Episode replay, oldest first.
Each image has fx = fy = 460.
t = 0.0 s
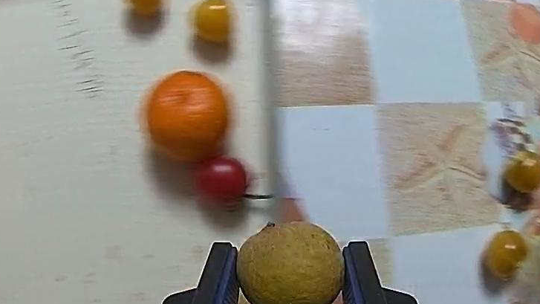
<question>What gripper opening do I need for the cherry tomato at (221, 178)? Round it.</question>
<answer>2 centimeters.</answer>
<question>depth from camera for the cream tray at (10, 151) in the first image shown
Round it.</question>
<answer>19 centimeters.</answer>
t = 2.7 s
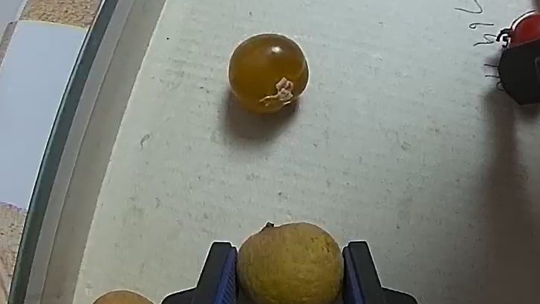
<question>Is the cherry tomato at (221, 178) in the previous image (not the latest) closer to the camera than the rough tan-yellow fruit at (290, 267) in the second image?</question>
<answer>No.</answer>
